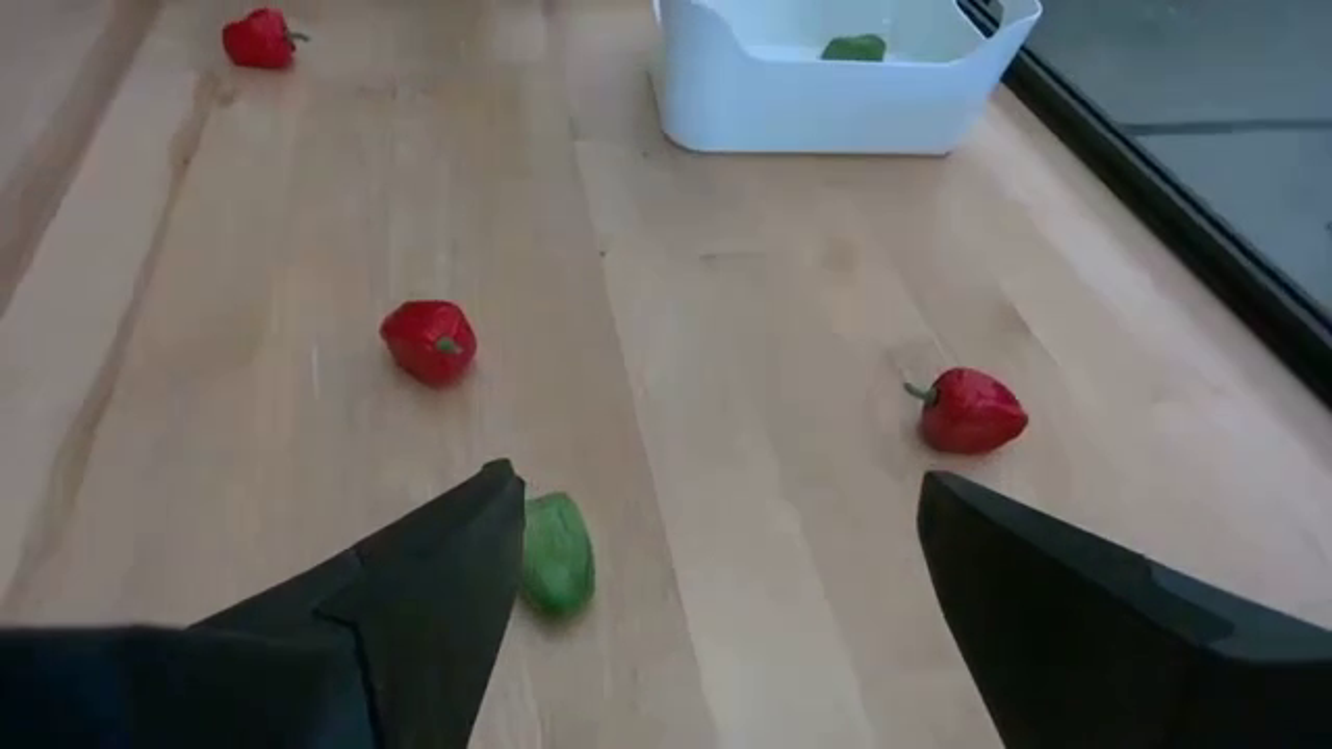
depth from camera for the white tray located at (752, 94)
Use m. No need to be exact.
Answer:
Around 0.34 m.
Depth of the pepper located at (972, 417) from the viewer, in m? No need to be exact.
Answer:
Depth: 0.25 m.
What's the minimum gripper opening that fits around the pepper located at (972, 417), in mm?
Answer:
It measures about 34 mm.
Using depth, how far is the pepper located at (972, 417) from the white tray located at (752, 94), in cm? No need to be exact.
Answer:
I'd say 20 cm.
